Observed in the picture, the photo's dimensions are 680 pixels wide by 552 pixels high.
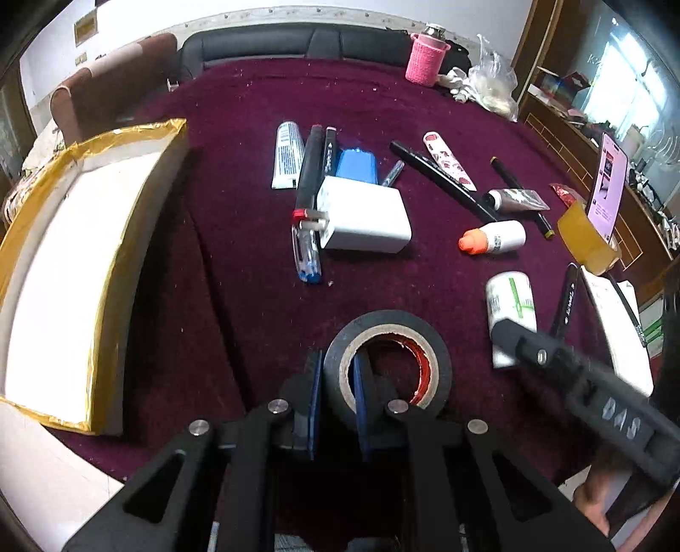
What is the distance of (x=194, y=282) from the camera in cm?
15.2

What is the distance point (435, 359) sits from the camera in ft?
0.376

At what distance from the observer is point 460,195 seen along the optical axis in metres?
0.228

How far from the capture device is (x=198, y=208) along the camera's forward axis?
0.611ft

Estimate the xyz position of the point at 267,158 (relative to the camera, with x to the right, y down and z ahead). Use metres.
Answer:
(-0.069, -0.127, 0.230)

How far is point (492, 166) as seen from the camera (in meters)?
0.296

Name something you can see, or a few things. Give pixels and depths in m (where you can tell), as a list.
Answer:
- maroon tablecloth [238, 272]: 0.162 m
- yellow tape roll [591, 242]
- orange-capped glue bottle [493, 242]: 0.184 m
- black tape roll [395, 327]: 0.121 m
- blue block [357, 166]: 0.211 m
- white charger [361, 217]: 0.157 m

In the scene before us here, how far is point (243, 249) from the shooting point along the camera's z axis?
0.561 ft

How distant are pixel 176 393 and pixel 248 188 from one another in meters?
0.169

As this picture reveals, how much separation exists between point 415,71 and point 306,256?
621 millimetres

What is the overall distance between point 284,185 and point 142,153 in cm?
17.8

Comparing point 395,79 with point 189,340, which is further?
point 395,79

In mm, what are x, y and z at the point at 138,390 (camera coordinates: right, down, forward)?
(-114, 59, 109)

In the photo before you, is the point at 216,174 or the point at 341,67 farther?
the point at 341,67

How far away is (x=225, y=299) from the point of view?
0.495 ft

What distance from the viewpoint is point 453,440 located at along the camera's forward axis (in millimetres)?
64

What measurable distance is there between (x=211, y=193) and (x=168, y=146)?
0.060 meters

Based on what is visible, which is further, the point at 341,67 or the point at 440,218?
the point at 341,67
